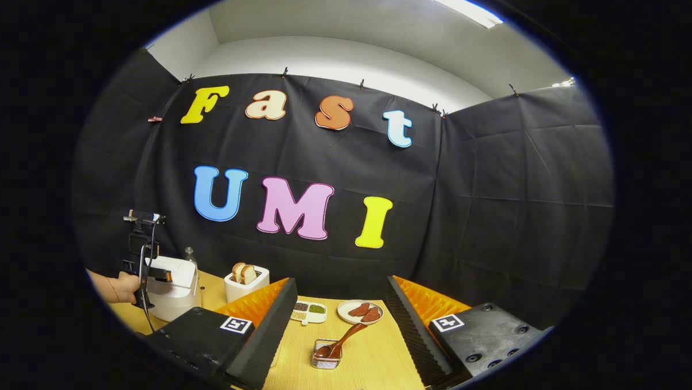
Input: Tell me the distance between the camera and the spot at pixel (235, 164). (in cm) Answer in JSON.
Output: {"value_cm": 82}
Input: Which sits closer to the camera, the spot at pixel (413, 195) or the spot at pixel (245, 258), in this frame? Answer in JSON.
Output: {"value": "spot at pixel (245, 258)"}
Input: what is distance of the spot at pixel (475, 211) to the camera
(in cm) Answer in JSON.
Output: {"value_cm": 75}
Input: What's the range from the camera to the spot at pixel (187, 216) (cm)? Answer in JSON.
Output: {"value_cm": 72}
